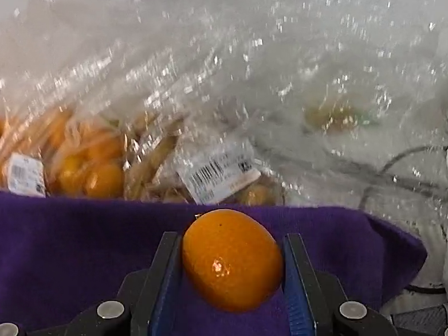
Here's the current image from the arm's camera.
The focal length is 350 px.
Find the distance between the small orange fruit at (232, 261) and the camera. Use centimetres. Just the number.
10.1

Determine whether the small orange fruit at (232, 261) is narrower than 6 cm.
Yes

